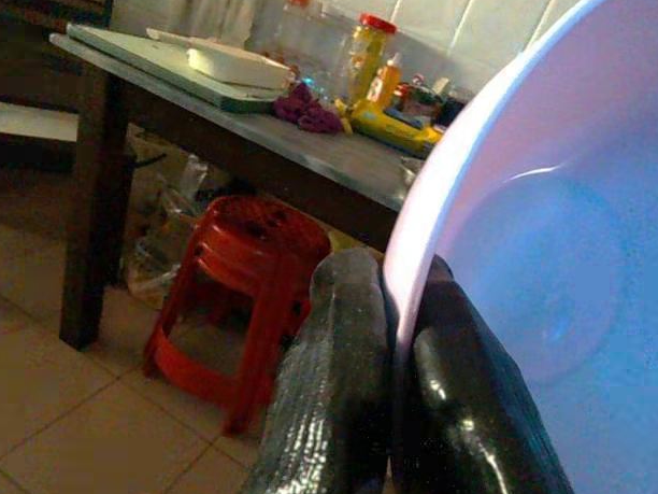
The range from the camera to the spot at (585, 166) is 125 millimetres.
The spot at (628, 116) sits 118 millimetres from the camera.
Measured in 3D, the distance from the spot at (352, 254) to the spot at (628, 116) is 93 millimetres.
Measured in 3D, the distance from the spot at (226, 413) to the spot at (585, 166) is 1095 millimetres.
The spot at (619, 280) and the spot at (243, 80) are 801 millimetres apart.
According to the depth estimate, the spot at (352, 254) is 85 millimetres from the camera.
